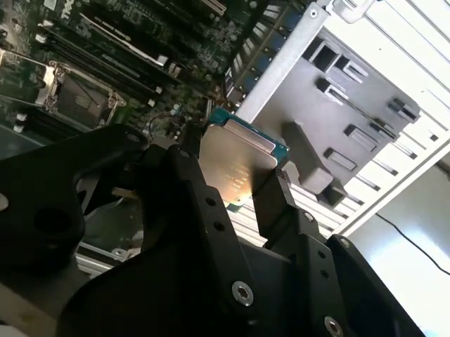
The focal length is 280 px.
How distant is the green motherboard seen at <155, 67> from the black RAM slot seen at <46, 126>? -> 0.184 m.
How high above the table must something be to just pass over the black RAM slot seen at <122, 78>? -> 0.020 m.
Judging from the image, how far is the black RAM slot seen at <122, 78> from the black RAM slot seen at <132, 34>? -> 0.056 m.
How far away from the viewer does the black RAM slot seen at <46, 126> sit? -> 0.396 m.
